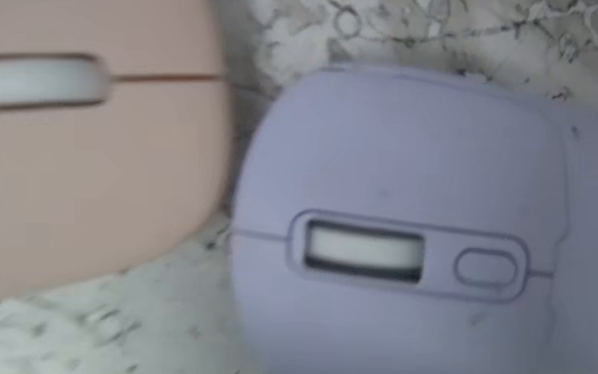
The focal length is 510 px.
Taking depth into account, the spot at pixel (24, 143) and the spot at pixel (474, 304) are 2.9 inches apart.
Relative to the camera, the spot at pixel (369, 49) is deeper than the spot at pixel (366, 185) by 0.9 inches.
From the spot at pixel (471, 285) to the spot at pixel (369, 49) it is 2.0 inches.
